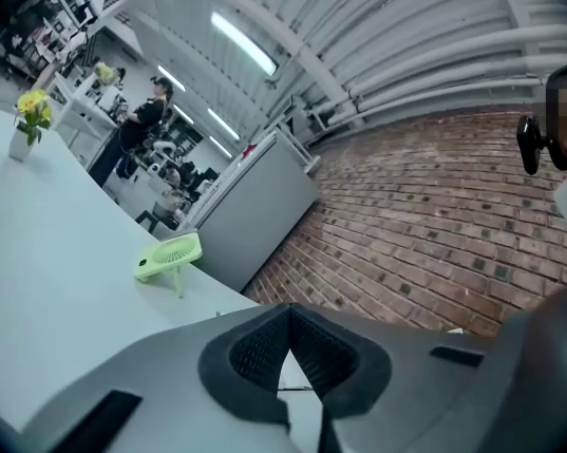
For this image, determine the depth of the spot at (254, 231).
1045 millimetres
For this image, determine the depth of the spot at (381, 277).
561 millimetres
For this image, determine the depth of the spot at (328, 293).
693 millimetres
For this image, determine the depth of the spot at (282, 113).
2217 millimetres
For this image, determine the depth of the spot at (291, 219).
1135 millimetres
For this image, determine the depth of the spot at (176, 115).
3884 millimetres
